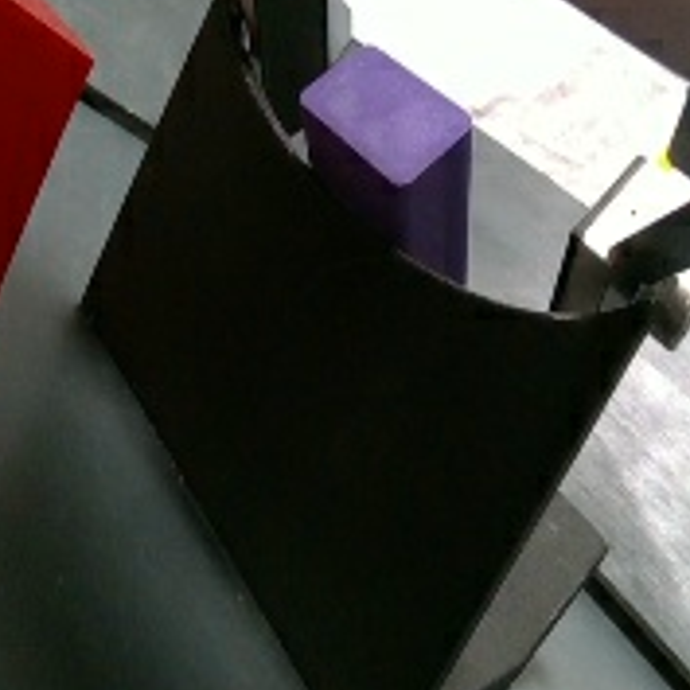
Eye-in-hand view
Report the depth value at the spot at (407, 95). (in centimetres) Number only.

12.2

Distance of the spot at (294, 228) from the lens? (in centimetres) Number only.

12.9

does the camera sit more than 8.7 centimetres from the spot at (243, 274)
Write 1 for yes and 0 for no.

1

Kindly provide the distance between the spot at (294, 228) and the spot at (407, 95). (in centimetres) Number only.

3.1

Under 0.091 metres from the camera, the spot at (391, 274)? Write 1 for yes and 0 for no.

0

